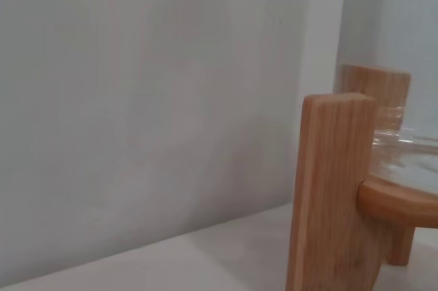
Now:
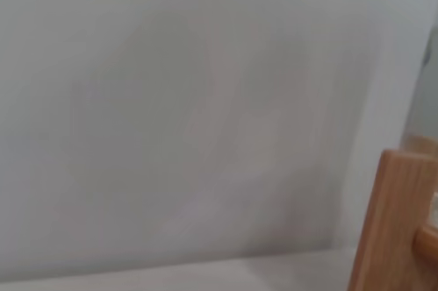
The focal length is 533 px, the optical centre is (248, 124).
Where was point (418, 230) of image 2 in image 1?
[360, 185]
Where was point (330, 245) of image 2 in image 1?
[290, 197]
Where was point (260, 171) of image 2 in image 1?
[191, 132]
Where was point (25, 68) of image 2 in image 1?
out of view
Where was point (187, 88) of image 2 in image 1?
[75, 50]
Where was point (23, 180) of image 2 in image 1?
out of view
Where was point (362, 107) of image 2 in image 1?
[302, 39]
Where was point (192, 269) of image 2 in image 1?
[124, 258]
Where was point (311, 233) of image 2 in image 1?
[265, 188]
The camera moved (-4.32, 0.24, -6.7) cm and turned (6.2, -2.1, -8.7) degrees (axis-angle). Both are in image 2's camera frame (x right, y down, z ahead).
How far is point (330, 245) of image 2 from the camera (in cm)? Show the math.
Match in image 1: (290, 197)
Lens distortion: small
With the camera's turn undone = (290, 197) rotated by (-6.2, 2.1, 8.7) degrees = (295, 264)
Disparity in x = 295 - 330 = -35 px
Pixels from centre = 295 - 248 = 47 px
Depth = (focal length × move right - pixels from centre × move ahead) / disparity = (533 × (-4.32) - 47 × (-6.7)) / (-35) = (-2302.56 - (-314.9)) / (-35) = -1987.66 / (-35) = 56.8 cm
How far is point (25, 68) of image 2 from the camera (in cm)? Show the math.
Match in image 1: out of view, so can't triangulate
Depth ≈ 33.5 cm
